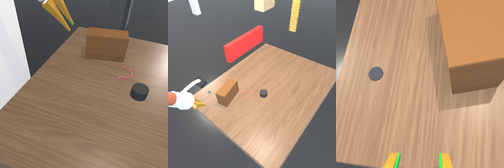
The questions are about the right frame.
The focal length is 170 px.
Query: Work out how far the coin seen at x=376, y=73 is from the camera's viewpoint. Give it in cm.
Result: 24.1 cm
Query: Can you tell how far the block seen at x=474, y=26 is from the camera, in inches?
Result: 5.4 in
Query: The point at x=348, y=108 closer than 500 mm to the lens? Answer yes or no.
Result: Yes
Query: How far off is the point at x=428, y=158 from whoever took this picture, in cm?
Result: 19.3 cm
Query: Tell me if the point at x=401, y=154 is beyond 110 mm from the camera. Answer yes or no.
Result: Yes
